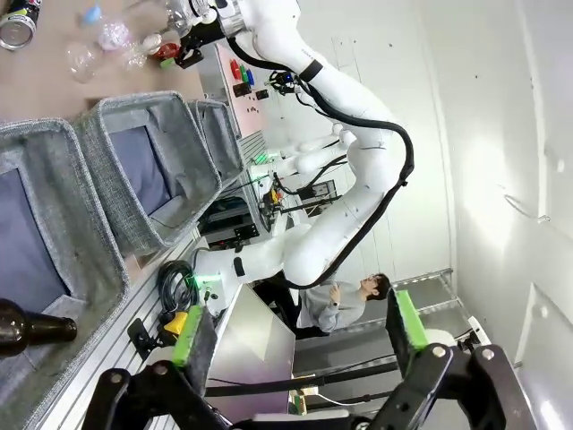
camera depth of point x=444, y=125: 3176 mm
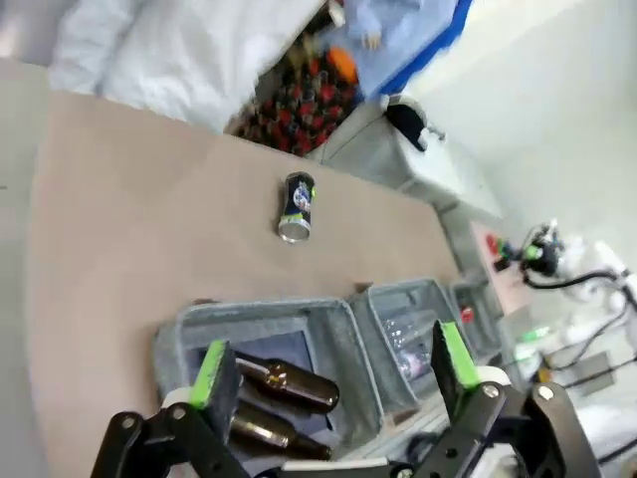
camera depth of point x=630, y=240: 2441 mm
